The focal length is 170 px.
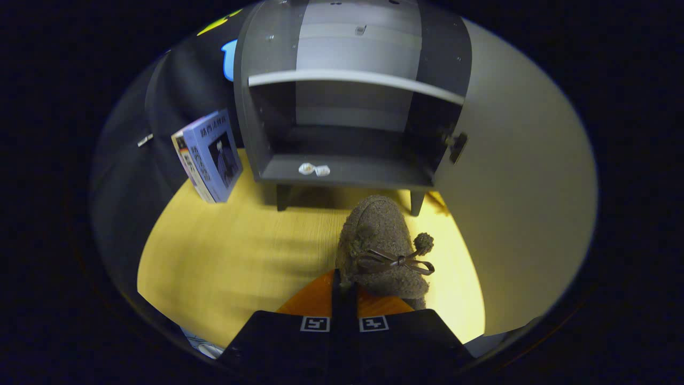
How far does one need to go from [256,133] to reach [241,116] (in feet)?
0.18

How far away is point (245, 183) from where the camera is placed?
1.532 feet

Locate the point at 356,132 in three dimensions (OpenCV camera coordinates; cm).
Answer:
(3.1, -22.4, 48.0)

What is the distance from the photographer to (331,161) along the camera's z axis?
34.4 cm

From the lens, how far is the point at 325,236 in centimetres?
35.5

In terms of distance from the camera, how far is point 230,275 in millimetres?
256

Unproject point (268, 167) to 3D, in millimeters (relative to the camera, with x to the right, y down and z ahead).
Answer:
(-153, -74, 318)

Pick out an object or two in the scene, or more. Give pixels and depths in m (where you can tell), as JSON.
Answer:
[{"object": "fuzzy brown shoe", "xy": [380, 243]}, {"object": "open shoe cabinet", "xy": [342, 171], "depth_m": 0.320}]

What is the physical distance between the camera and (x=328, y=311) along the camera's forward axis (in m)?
0.08

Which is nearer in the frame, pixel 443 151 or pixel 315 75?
pixel 315 75

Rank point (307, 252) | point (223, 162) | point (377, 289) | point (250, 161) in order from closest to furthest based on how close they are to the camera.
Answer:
point (377, 289) < point (250, 161) < point (307, 252) < point (223, 162)

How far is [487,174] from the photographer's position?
0.564ft

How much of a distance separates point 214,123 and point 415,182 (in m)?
0.50

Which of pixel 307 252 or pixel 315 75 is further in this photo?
pixel 307 252

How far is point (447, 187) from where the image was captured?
0.875ft

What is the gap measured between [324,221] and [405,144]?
12.65 inches

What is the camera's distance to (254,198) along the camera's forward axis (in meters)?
0.42

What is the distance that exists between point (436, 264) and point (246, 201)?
0.49m
